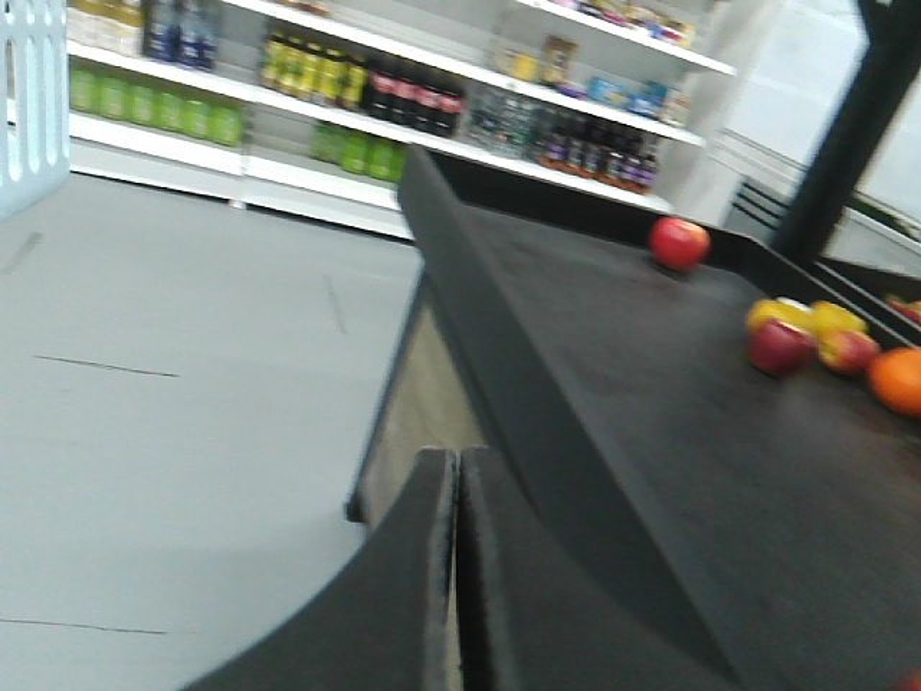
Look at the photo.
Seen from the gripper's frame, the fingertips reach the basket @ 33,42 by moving 218 millimetres to the left, 73 millimetres up and 303 millimetres forward.
